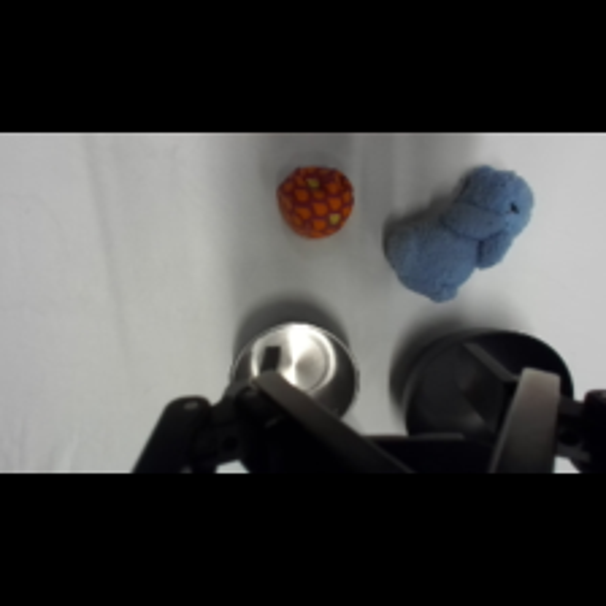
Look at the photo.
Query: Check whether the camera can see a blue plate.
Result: No
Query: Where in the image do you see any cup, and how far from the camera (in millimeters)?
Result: (296,361), 377mm
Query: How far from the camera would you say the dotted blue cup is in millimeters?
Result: No dotted blue cup in view
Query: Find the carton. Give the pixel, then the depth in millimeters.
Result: Not in view
